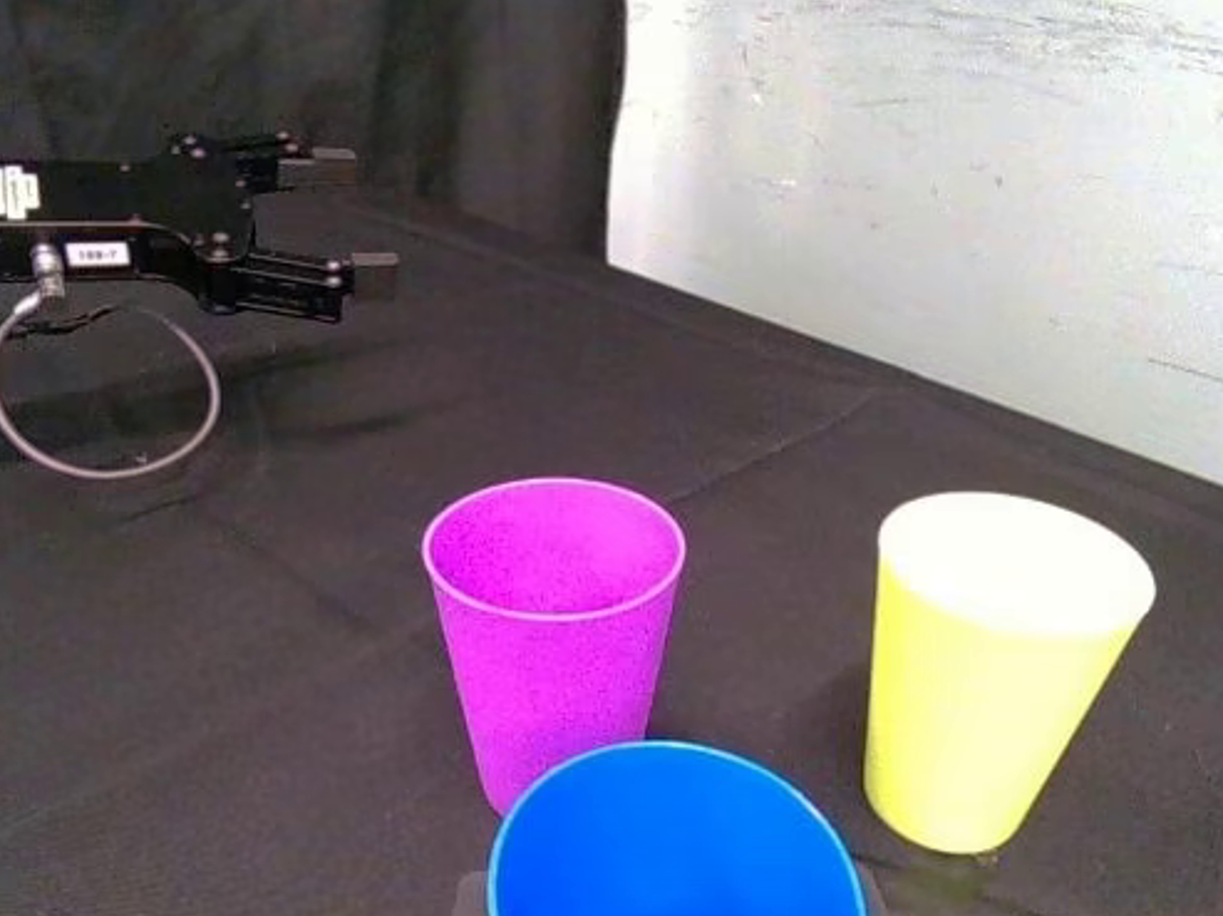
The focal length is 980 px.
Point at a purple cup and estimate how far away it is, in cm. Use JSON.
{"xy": [551, 626], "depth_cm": 21.2}
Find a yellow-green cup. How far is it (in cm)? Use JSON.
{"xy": [996, 669], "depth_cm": 21.8}
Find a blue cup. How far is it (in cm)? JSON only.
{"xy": [668, 887], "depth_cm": 18.2}
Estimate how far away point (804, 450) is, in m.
0.455
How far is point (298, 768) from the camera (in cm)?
28.6
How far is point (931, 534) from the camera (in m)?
0.257
